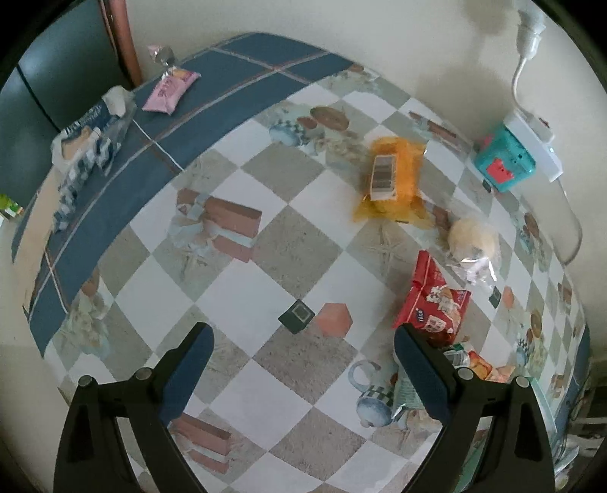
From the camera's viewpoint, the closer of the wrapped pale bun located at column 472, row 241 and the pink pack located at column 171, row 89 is the wrapped pale bun.
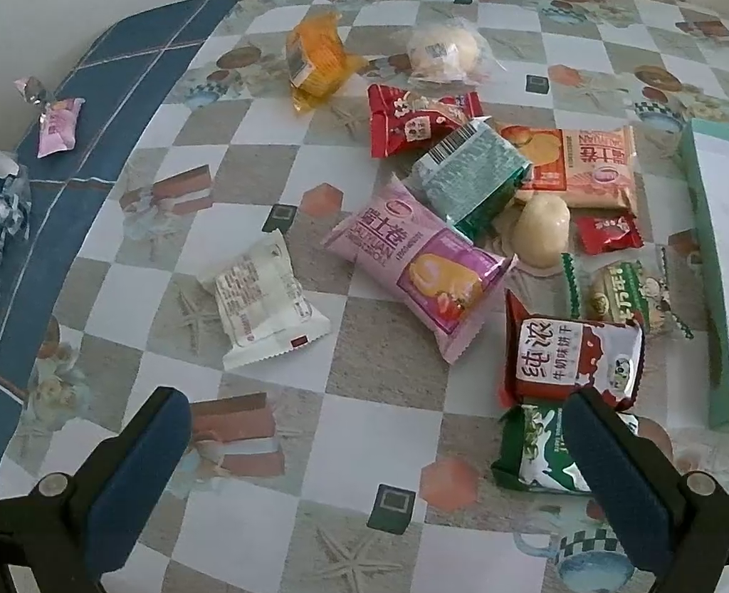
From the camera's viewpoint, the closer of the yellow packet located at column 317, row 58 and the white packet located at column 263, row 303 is the white packet.
